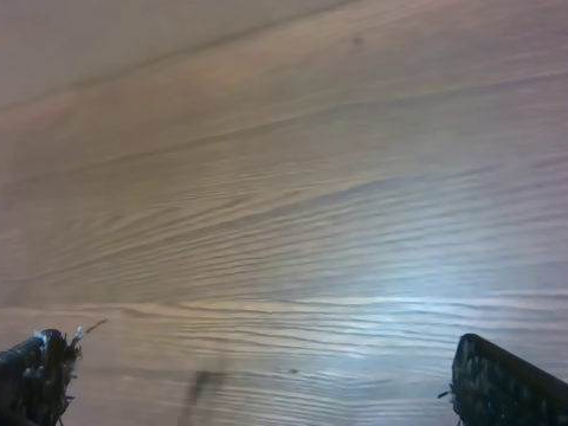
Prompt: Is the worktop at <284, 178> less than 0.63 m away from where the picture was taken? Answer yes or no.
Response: yes

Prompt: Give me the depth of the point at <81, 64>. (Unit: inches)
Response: about 23.7 in

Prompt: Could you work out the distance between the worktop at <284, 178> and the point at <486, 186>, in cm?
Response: about 20.6 cm

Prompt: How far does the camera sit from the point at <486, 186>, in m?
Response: about 0.367 m

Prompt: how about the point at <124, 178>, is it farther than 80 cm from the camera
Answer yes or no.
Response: no

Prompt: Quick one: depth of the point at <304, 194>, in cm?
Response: about 42.9 cm

